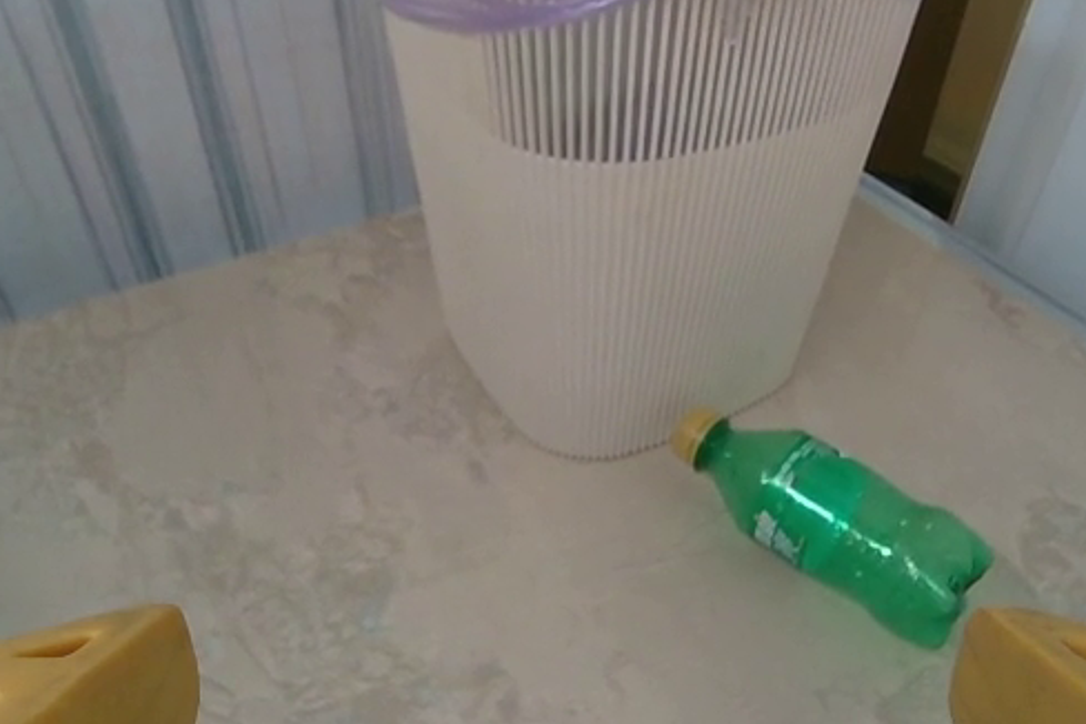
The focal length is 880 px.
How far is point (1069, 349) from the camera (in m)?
0.58
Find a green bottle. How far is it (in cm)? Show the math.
Pixel: (836, 520)
Endpoints: (688, 416), (965, 601)
Apparent size = √((965 - 688)² + (601 - 416)²) = 333 px
Physical size ≈ 15.6 cm
Depth = focal length · physical size / apparent size = 880 · 15.6 / 333 = 41.2 cm
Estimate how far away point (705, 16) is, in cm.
32.3
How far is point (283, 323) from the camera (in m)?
0.59
